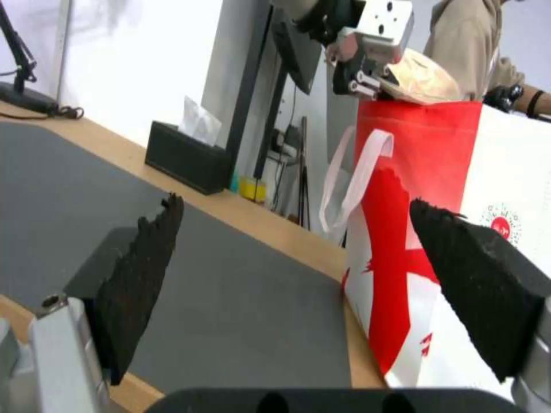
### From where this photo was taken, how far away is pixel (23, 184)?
about 431 mm

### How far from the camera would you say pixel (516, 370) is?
about 81 mm

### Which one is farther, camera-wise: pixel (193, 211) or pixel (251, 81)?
pixel (251, 81)

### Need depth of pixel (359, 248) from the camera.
about 407 mm

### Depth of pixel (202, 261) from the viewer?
about 453 mm

